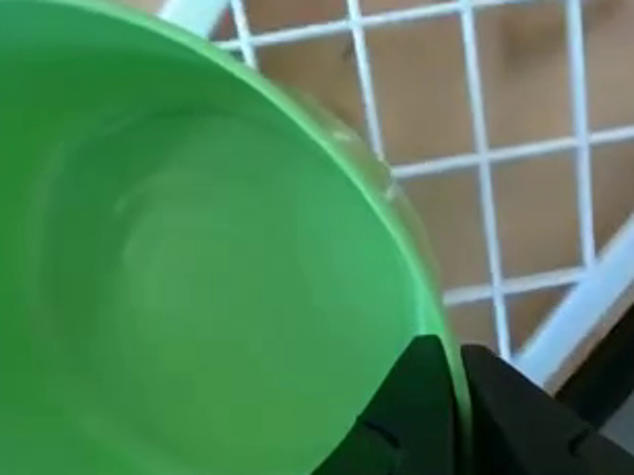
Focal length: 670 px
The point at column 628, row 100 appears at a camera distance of sixteen centimetres.
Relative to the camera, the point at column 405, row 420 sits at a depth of eight centimetres.
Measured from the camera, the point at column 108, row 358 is fifteen centimetres away.
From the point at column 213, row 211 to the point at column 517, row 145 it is eight centimetres.
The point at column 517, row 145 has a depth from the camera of sixteen centimetres.
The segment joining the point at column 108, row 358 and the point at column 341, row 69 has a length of eight centimetres.
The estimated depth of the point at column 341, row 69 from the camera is sixteen centimetres.
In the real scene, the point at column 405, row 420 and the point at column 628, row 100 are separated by twelve centimetres, point to point.
